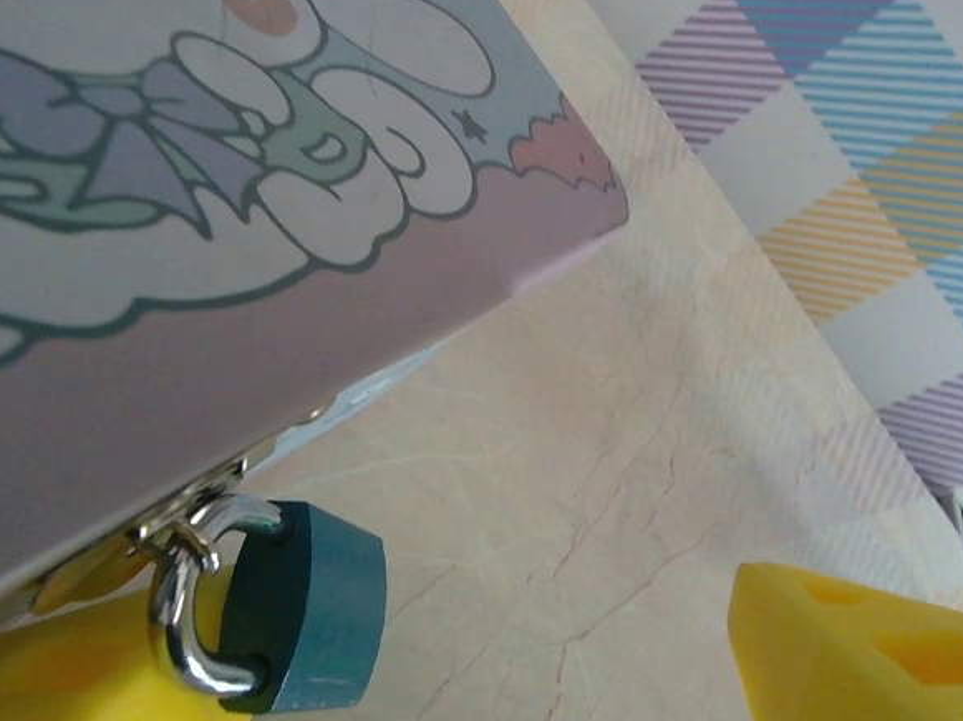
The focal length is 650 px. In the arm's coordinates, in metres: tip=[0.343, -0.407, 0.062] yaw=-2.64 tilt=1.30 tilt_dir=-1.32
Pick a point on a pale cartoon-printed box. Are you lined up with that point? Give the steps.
Pale cartoon-printed box: pixel (222, 203)
Where the gripper would land if lowered vertically: (338, 669)
Gap right in the image ≈ -0.058 m
Gap up in the image ≈ 0.008 m
Image right, in the arm's axes = (cos(yaw), sin(yaw)) = (cos(-2.64), sin(-2.64)) = (-0.877, -0.481)
Image up, in the arm's axes = (-sin(yaw), cos(yaw)) = (0.481, -0.877)
Move = gap right × image right + gap up × image up = -0.058 × (-0.877, -0.481) + 0.008 × (0.481, -0.877) = (0.055, 0.021) m
Goal = tip + move = (0.343, -0.407) + (0.055, 0.021) = (0.398, -0.386) m
Distance to move = √(0.055² + 0.021²) = 0.059 m
Lined up (within 0.02 m)? 0.059 ≥ 0.02, so no
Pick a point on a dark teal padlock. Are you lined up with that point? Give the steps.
Dark teal padlock: pixel (312, 604)
Where the gripper would land if lowered vertically: (338, 669)
Gap right in the image ≈ -0.029 m
Gap up in the image ≈ -0.008 m, after correcting for the viewing angle (in raw pixels, the point is above the landing spot)
Image right, in the arm's axes = (cos(yaw), sin(yaw)) = (cos(-2.64), sin(-2.64)) = (-0.877, -0.481)
Image up, in the arm's axes = (-sin(yaw), cos(yaw)) = (0.481, -0.877)
Move = gap right × image right + gap up × image up = -0.029 × (-0.877, -0.481) + (-0.008) × (0.481, -0.877) = (0.022, 0.021) m
Goal = tip + move = (0.343, -0.407) + (0.022, 0.021) = (0.365, -0.386) m
Distance to move = √(0.022² + 0.021²) = 0.030 m
Lined up (within 0.02 m)? 0.030 ≥ 0.02, so no
